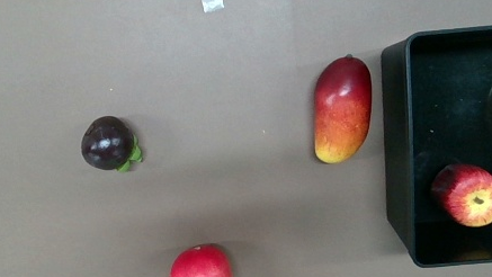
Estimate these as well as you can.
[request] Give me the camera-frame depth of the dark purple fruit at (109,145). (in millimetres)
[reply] 485 mm
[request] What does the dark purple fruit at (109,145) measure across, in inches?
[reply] 2.4 in
